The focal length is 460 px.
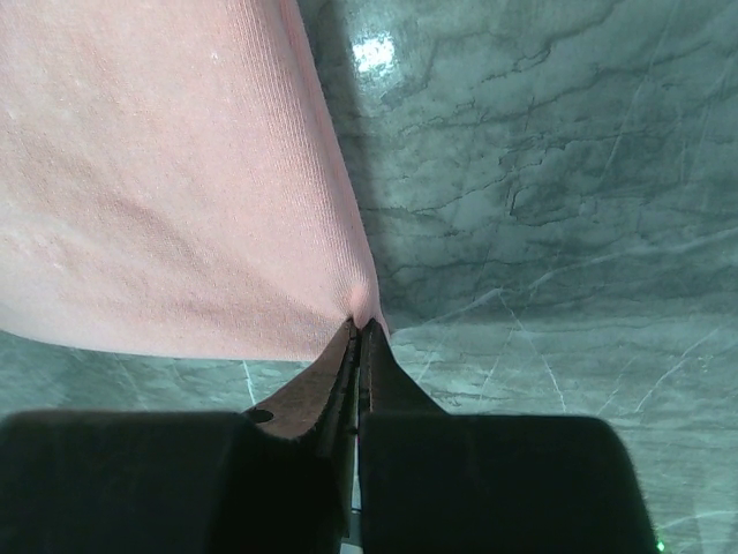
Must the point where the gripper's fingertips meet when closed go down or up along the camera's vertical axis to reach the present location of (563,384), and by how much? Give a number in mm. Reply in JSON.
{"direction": "down", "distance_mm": 19}

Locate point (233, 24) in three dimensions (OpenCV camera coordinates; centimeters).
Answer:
(-2.7, -4.6, 8.3)

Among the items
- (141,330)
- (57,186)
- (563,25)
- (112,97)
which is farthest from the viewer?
(141,330)

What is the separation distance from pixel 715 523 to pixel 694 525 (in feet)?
0.035

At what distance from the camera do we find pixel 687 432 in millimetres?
157

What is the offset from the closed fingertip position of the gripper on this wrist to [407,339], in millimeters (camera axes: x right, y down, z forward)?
(15, 4, 7)

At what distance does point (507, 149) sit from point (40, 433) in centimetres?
8.8

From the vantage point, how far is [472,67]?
8.3 centimetres

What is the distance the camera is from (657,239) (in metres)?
0.101

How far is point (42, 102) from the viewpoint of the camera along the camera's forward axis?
0.344ft

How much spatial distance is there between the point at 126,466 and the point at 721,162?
104 mm

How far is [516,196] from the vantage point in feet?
0.336

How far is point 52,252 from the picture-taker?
0.462 ft

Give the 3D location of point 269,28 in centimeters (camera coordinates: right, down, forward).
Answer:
(-2.0, -4.5, 8.2)

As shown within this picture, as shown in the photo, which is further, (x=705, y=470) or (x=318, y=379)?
(x=705, y=470)

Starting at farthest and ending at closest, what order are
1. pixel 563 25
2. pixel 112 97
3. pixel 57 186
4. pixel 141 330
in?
pixel 141 330 > pixel 57 186 > pixel 112 97 > pixel 563 25

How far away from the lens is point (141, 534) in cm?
2.9

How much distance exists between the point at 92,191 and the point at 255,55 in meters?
0.066

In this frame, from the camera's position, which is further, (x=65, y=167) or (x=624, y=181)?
(x=65, y=167)

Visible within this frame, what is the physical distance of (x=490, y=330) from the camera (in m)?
0.141

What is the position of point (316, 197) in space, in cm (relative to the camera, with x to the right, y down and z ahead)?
(-1.5, -1.8, 10.8)

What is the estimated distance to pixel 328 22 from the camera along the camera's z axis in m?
0.084

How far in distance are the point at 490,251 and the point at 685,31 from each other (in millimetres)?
59

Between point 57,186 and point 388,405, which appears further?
point 57,186

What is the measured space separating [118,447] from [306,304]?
10.4 centimetres

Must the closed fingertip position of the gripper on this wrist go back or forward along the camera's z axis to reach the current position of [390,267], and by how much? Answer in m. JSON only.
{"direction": "back", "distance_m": 0.019}

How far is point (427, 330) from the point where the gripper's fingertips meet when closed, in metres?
0.021
